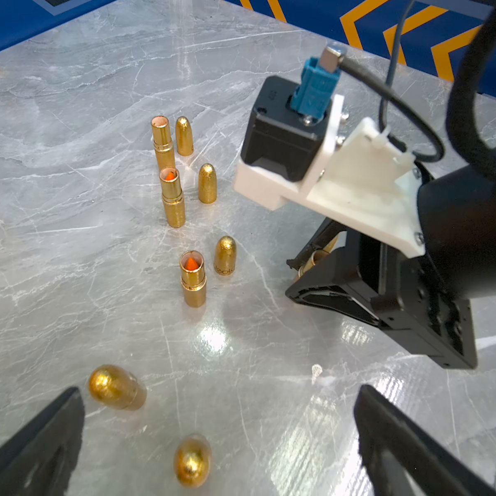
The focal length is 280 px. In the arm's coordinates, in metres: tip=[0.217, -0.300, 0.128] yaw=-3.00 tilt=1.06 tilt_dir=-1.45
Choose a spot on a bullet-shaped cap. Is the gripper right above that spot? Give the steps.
Bullet-shaped cap: at (224, 255)
Where the gripper would land: (214, 421)
Error right in the picture ≈ 0.006 m
Error up in the picture ≈ 0.107 m
Picture right, in the arm's axes = (cos(yaw), sin(yaw)) = (cos(-3.00), sin(-3.00)) = (-0.990, -0.141)
Picture up, in the arm's axes = (-sin(yaw), cos(yaw)) = (0.141, -0.990)
Move = error right × picture right + error up × picture up = 0.006 × (-0.990, -0.141) + 0.107 × (0.141, -0.990) = (0.009, -0.107) m
Goal = tip + move = (0.217, -0.300) + (0.009, -0.107) = (0.226, -0.407) m
Length of the move = √(0.009² + (-0.107)²) = 0.107 m
Lined up (within 0.02 m)? 0.107 ≥ 0.02, so no
